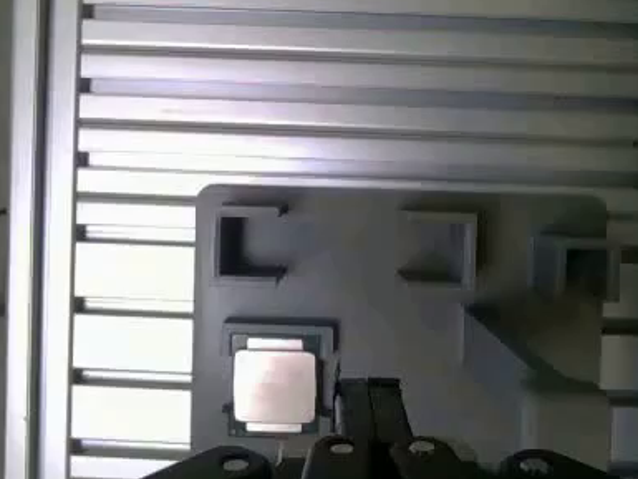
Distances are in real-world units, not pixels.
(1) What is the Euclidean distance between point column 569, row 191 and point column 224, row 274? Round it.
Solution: 19 cm
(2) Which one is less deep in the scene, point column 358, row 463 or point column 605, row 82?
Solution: point column 358, row 463
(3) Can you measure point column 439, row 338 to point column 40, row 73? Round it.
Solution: 26 cm
